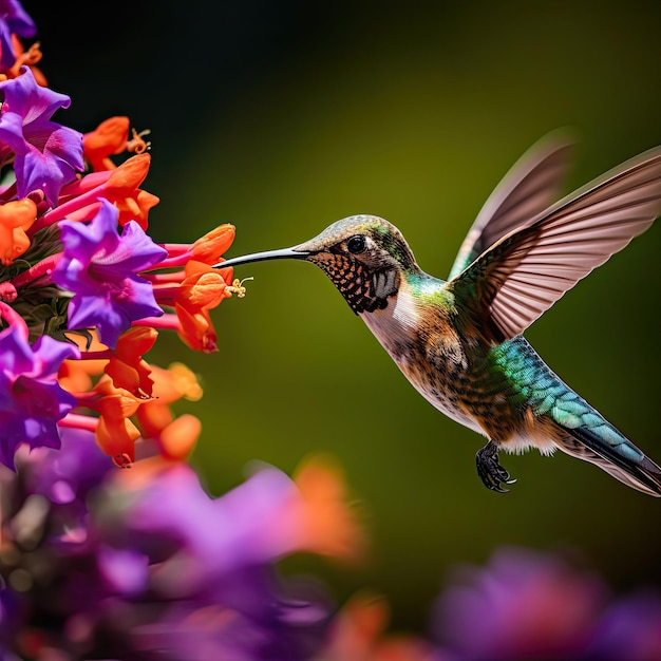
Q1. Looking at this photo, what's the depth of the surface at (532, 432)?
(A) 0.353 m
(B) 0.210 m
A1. (A)

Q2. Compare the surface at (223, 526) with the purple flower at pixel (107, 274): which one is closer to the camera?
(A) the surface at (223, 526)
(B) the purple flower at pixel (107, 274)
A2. (B)

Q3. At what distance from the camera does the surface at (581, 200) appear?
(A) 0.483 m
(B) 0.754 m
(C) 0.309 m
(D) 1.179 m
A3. (C)

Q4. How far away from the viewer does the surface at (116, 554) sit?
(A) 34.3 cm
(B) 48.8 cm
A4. (A)

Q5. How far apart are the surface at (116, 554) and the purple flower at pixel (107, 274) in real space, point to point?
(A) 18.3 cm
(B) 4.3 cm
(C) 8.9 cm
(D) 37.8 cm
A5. (C)

